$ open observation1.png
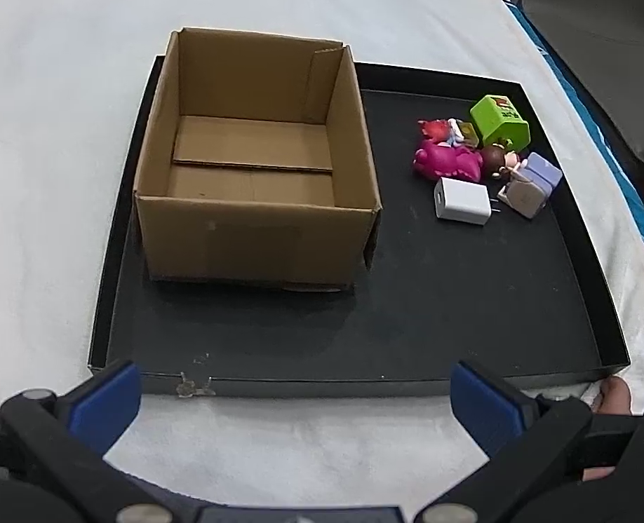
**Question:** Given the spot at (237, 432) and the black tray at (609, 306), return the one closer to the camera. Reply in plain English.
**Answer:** Should be the spot at (237, 432).

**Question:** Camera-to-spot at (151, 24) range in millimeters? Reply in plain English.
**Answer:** Estimated at 621 mm.

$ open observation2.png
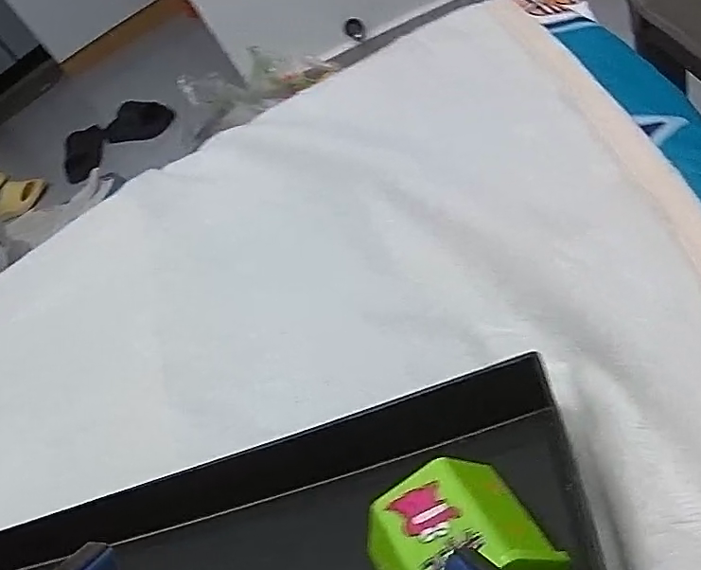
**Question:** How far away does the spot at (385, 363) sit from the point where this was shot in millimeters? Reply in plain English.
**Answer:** The spot at (385, 363) sits about 349 mm away.

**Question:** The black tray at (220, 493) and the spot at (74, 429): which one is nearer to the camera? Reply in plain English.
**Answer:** The nearer one is the black tray at (220, 493).

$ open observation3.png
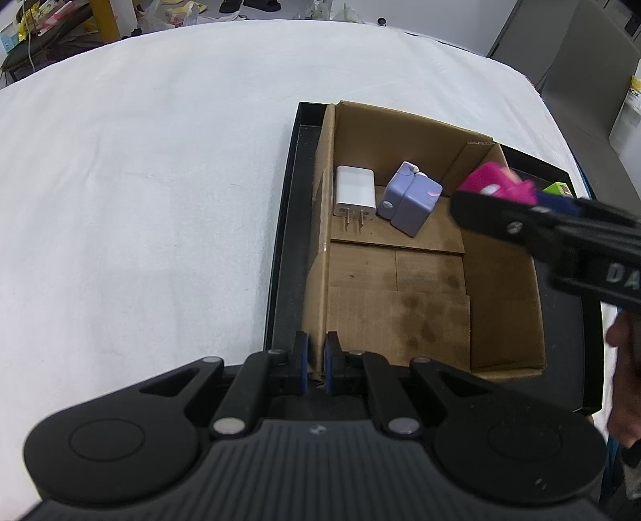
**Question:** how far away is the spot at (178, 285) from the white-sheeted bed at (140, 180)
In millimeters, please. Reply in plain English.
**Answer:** roughly 147 mm

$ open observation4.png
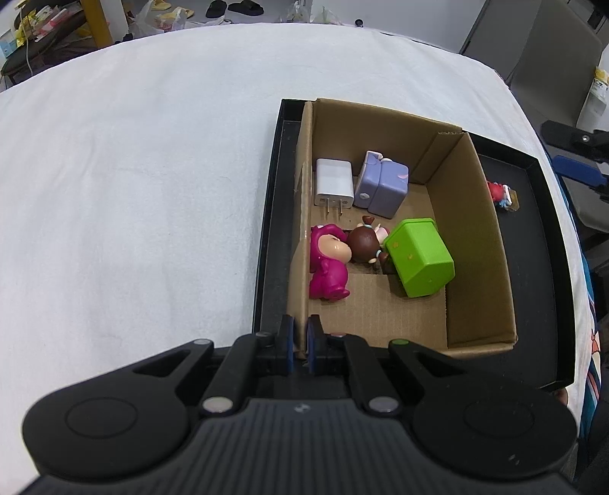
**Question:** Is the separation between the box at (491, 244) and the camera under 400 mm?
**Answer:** Yes

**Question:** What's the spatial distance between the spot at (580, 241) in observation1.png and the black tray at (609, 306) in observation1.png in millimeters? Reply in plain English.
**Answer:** 75 mm

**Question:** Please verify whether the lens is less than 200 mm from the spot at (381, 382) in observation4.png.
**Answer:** Yes

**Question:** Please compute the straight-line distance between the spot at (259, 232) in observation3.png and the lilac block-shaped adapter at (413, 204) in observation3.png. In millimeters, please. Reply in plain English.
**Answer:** It comes to 148 mm.

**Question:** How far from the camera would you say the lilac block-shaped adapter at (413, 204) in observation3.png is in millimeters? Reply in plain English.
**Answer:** About 247 mm from the camera.

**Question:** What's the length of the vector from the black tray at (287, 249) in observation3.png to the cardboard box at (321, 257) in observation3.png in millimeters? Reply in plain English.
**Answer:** 129 mm

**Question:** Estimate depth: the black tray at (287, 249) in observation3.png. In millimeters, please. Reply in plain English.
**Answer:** Around 278 mm.

